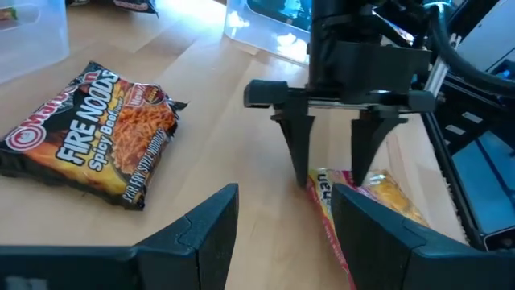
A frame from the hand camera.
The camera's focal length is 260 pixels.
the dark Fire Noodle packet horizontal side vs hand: left
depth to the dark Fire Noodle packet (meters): 0.205
